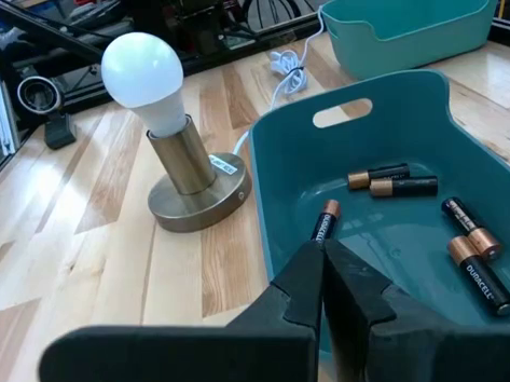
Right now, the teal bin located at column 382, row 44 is thirty-six centimetres from the gripper tips.
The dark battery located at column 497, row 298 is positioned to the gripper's right.
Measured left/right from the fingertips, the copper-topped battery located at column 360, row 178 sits five centimetres to the right.
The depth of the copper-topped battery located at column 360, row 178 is twenty-eight centimetres.
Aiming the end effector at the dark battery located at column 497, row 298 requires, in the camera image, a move down.
